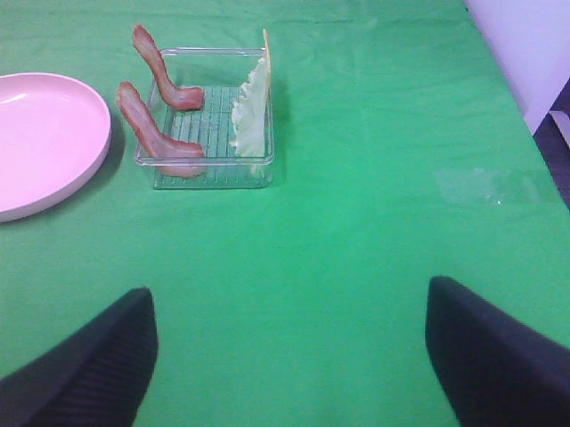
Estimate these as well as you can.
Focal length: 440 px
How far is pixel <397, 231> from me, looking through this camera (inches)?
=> 17.1
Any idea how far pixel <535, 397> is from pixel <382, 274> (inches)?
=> 13.2
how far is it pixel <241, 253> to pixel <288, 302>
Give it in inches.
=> 2.5
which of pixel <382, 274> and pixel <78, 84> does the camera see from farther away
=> pixel <78, 84>
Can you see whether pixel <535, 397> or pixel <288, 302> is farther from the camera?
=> pixel <288, 302>
